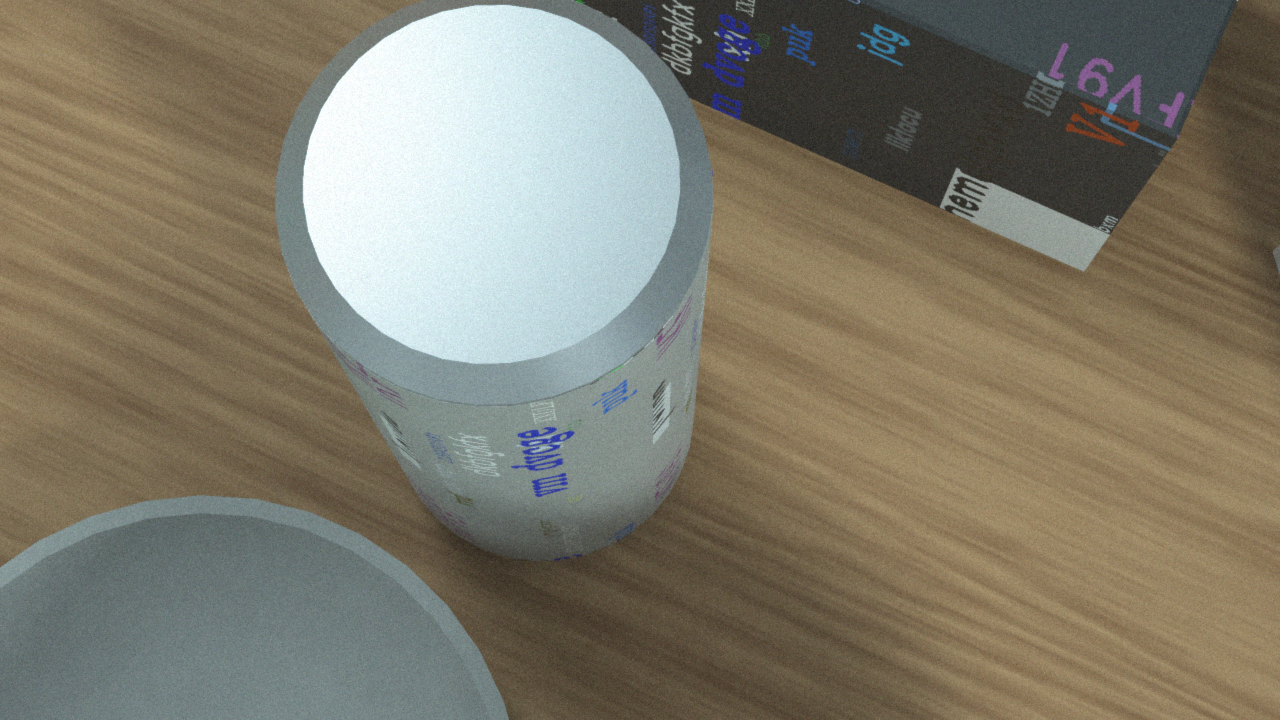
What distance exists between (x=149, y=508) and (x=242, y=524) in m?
0.016

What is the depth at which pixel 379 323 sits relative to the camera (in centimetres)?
25.2

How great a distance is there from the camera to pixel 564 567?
38.0 cm

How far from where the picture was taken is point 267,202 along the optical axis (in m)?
0.397

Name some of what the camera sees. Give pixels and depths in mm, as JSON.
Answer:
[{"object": "can", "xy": [508, 262], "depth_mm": 254}]

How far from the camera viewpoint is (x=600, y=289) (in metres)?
0.253

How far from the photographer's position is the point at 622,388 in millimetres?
267

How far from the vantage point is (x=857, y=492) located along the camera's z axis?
383mm

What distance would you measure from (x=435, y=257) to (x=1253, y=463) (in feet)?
0.619

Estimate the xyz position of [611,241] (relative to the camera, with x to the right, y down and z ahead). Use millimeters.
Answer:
(-3, -14, 255)

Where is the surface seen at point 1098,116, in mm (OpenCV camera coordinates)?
(70, -37, 327)

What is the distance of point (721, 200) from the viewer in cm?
39.6

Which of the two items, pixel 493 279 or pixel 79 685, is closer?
pixel 493 279

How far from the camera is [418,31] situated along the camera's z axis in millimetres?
261

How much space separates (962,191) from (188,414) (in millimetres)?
144

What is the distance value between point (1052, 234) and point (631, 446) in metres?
0.112

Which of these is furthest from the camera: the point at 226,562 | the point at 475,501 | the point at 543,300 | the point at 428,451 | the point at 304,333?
the point at 304,333

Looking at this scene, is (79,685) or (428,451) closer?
(428,451)
